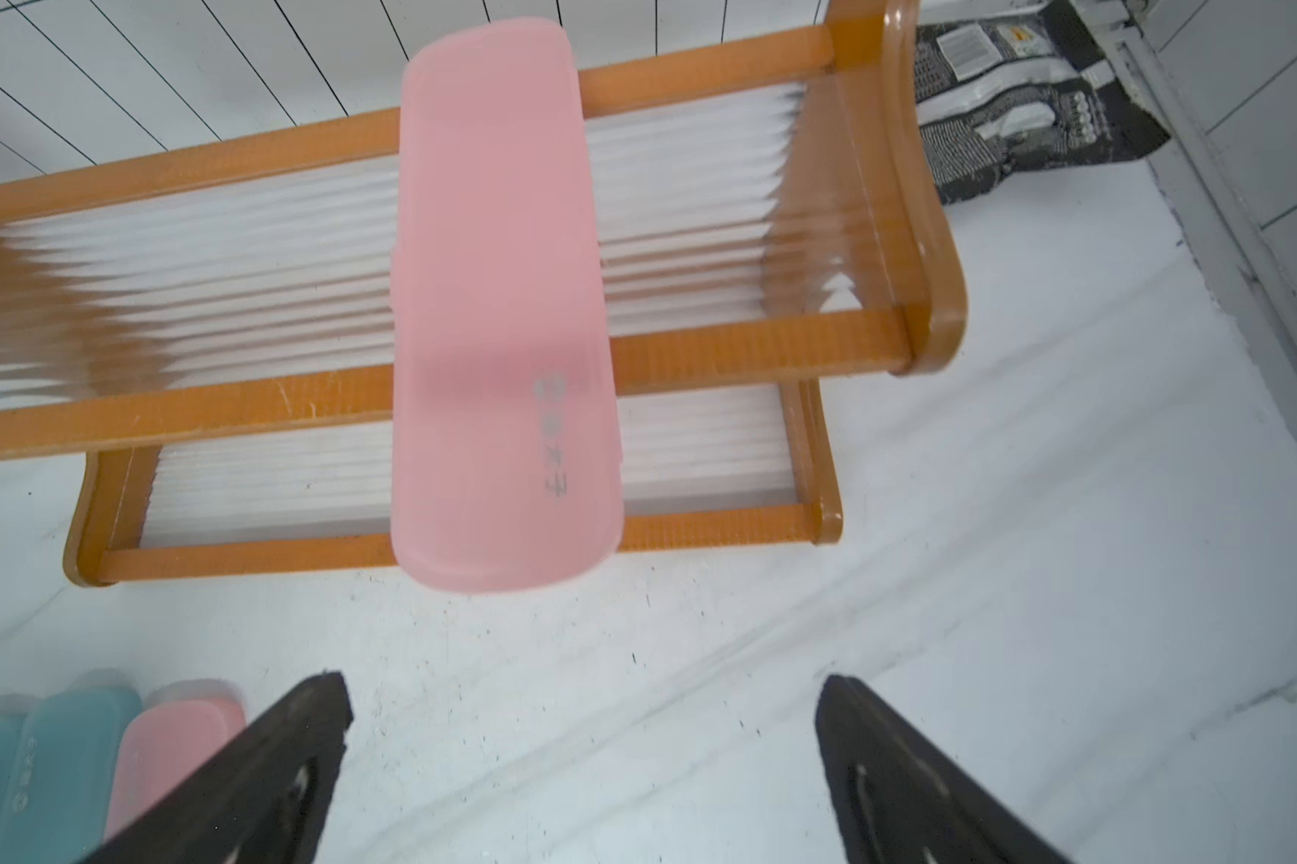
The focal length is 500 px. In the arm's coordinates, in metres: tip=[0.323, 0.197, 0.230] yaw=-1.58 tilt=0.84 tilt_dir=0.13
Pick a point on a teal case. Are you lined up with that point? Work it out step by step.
Teal case: pixel (66, 758)
Spot straight below the gripper: (643, 651)
Gap right in the image: about -0.359 m
Gap up in the image: about -0.061 m
Image right, in the arm's axes = (cos(yaw), sin(yaw)) = (cos(-1.58), sin(-1.58)) = (-0.009, -1.000)
Image up, in the arm's axes = (-sin(yaw), cos(yaw)) = (1.000, -0.009)
Move = gap right * image right + gap up * image up = -0.359 * (-0.009, -1.000) + (-0.061) * (1.000, -0.009) = (-0.058, 0.360) m
Target = tip + move = (0.323, 0.197) + (-0.058, 0.360) = (0.265, 0.557) m
Distance to move = sqrt((-0.058)^2 + 0.360^2) = 0.365 m
Lined up (within 0.02 m)? 0.365 >= 0.02, so no
